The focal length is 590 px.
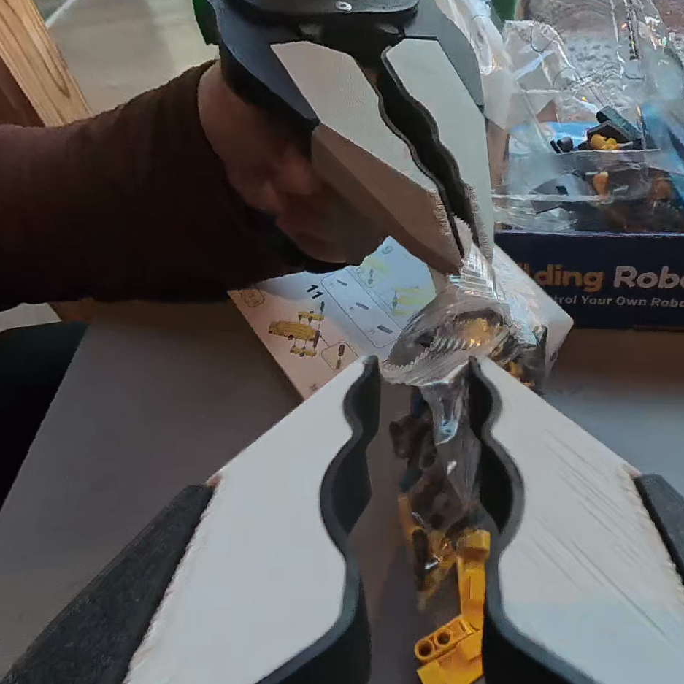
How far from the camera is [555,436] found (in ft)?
0.327

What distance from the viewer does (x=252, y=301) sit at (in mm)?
375

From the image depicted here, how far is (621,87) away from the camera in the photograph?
0.377 meters

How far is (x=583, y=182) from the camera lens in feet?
1.080

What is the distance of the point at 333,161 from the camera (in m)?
0.194

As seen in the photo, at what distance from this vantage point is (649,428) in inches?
9.82

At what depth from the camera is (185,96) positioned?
0.323m

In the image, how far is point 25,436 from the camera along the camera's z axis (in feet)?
1.584
